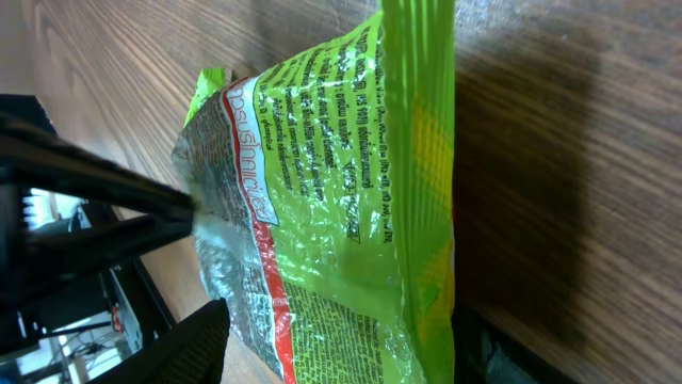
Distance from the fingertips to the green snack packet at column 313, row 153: 4.6 centimetres.
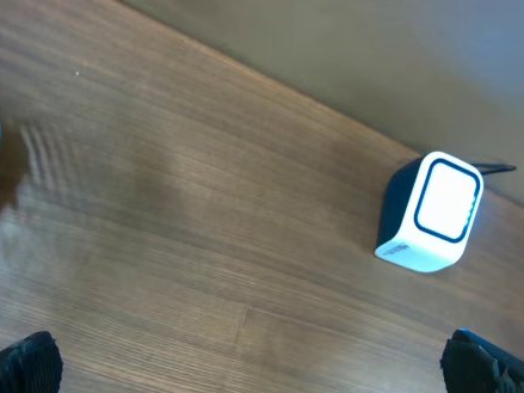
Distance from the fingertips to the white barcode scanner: 39.2 centimetres.
